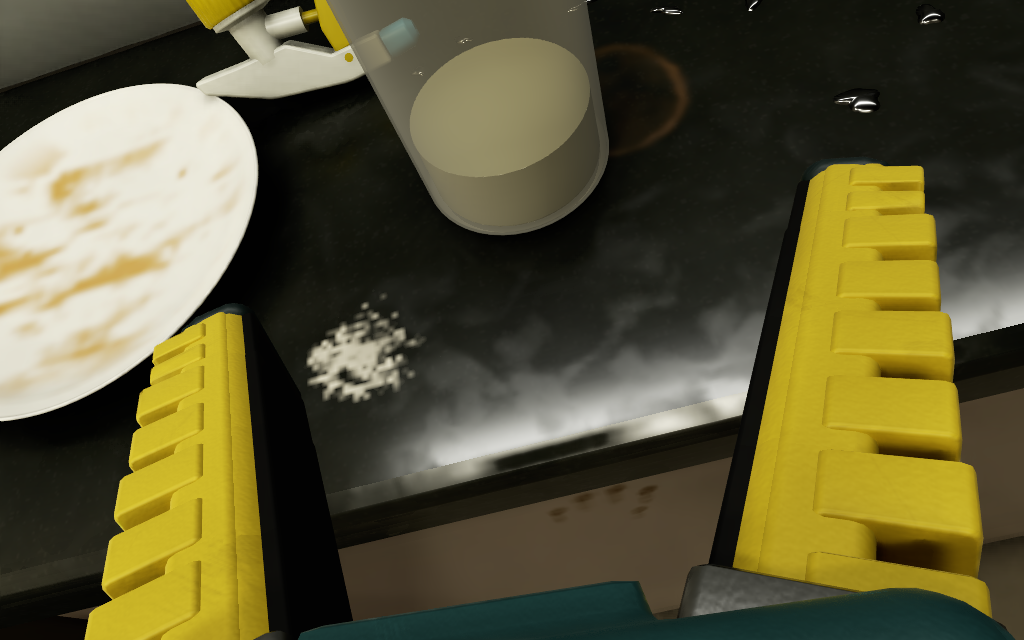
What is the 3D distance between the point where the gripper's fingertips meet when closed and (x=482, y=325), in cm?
14.5

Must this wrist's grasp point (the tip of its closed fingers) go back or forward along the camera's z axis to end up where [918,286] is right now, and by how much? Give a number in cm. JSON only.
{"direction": "back", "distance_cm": 5.5}

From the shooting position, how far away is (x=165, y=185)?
1.193ft

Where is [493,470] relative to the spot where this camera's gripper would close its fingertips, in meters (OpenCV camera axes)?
(-0.009, 0.061, 0.117)

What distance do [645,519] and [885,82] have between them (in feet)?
1.039

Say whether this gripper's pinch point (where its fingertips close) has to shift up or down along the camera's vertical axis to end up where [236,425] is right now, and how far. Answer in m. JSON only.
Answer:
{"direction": "down", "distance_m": 0.021}

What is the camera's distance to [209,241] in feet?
1.087

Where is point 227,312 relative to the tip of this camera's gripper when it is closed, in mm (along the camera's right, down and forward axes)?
(-60, 3, -2)

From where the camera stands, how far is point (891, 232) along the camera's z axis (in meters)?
0.097

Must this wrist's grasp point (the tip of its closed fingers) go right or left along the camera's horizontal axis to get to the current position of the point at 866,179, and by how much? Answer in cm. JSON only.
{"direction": "right", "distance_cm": 5.5}

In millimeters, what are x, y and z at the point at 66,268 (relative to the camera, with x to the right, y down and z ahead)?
(-227, -26, 351)

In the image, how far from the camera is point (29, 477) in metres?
0.302

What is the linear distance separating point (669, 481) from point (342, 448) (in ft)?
0.719

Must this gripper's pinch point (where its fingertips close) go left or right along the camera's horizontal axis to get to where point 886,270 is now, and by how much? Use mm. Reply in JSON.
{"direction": "right", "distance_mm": 47}

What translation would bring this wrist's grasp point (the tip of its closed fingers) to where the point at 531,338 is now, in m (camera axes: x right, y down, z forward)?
(0.005, 0.012, 0.136)

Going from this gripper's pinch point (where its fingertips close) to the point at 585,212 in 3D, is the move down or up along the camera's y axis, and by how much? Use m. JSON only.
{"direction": "up", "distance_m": 0.042}

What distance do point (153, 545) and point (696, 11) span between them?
1.122ft

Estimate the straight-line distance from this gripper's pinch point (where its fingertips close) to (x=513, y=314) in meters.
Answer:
0.143

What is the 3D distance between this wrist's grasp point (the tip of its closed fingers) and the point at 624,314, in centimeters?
13.8

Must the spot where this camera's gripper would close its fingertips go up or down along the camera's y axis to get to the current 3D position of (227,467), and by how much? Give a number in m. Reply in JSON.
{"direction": "down", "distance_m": 0.025}
